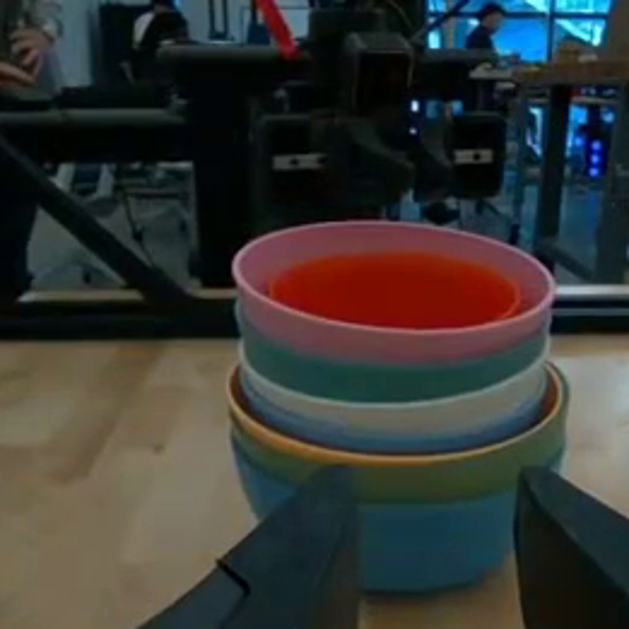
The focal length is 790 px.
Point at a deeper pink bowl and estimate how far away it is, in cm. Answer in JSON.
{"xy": [312, 333], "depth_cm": 31.1}
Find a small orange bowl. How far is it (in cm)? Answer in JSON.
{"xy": [381, 290], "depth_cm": 42.6}
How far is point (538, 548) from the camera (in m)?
0.09
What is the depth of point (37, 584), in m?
0.39
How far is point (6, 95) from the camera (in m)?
1.05
